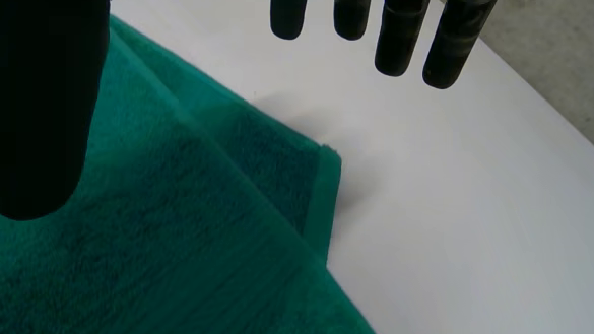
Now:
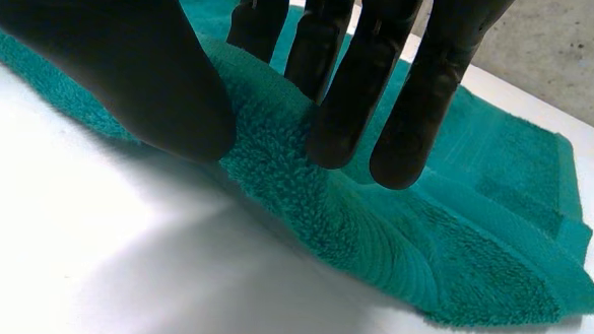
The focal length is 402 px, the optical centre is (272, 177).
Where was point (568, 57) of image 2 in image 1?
[513, 3]
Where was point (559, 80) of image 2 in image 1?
[501, 24]
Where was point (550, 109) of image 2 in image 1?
[486, 49]
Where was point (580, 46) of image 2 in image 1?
out of view
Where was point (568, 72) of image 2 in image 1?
[509, 18]
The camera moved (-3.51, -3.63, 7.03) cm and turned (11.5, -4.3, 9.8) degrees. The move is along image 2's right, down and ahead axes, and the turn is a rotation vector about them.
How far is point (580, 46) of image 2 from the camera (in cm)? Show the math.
Same point in image 1: out of view, so can't triangulate
Depth by eye ≈ 50.9 cm
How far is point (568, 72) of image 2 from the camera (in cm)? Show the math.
Same point in image 1: (509, 18)
Lens distortion: small
Corrected for the turn = (509, 18) rotated by (-11.5, 4.3, -9.8) degrees = (510, 62)
Disparity in x = 510 - 568 = -58 px
Pixels from centre = 510 - 272 = 238 px
Depth = (focal length · move right - pixels from centre · move ahead) / disparity = (402 · (-3.51) - 238 · 7.03) / (-58) = (-1411.02 - 1673.14) / (-58) = -3084.16 / (-58) = 53.2 cm
